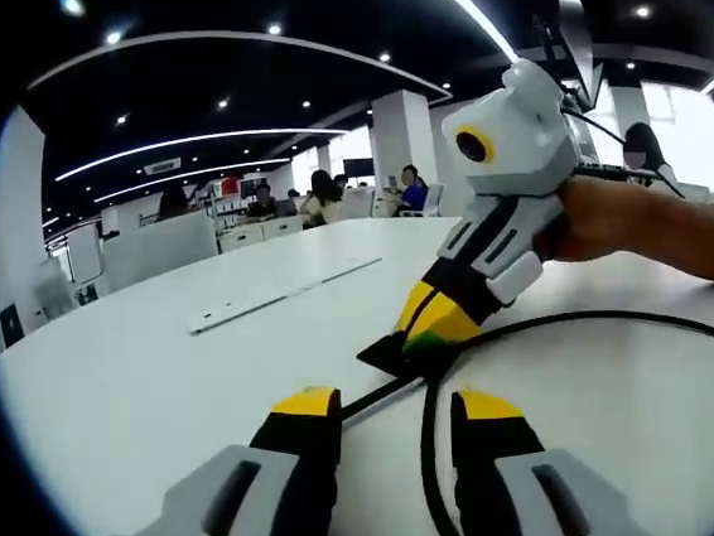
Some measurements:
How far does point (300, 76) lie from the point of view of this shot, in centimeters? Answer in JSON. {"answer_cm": 307}
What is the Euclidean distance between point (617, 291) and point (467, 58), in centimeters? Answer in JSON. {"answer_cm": 417}
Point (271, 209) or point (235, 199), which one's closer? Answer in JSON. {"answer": "point (271, 209)"}
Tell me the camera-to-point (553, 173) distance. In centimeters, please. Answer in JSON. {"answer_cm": 11}
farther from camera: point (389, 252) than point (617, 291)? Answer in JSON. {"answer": true}
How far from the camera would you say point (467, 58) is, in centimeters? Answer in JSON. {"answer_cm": 270}
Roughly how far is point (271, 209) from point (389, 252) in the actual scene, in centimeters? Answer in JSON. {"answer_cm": 311}
